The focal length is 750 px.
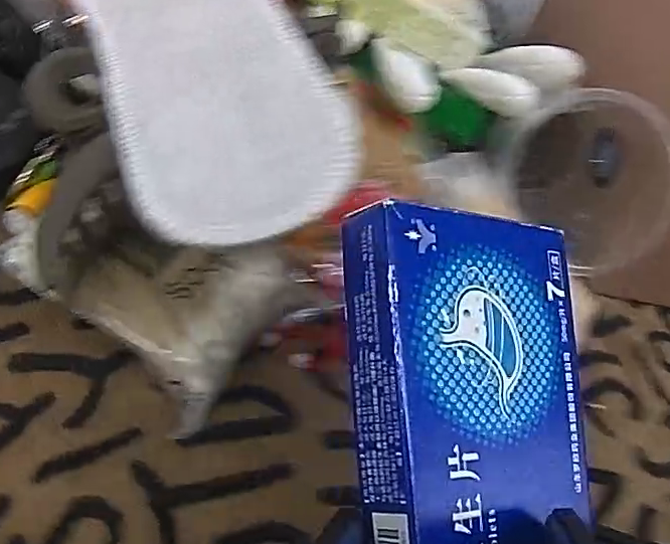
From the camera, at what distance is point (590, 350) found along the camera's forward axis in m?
0.265

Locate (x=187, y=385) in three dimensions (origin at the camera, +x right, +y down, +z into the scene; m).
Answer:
(-0.040, 0.030, 0.199)

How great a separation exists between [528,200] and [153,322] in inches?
6.38

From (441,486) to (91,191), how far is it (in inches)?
4.68

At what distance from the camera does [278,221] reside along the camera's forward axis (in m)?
0.169

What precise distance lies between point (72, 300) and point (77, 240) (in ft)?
0.055

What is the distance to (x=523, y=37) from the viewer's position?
0.393 meters

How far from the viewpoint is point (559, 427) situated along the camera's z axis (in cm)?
15.0

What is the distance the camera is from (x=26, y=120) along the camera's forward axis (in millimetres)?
255

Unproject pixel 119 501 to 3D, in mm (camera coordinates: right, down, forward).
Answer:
(-57, 57, 182)

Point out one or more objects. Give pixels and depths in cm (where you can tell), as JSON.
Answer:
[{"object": "white insole", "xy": [206, 65], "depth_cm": 19.7}, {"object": "clear plastic cup", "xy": [593, 182]}, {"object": "blue medicine box", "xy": [468, 438], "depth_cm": 13.8}]

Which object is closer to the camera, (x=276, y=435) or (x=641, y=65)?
(x=276, y=435)

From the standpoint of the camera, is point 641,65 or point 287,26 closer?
point 287,26

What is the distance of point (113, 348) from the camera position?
8.51 inches

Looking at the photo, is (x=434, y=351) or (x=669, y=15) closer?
(x=434, y=351)

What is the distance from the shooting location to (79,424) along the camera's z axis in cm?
19.5

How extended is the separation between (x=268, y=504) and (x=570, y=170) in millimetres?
189

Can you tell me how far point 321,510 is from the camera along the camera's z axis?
193 millimetres
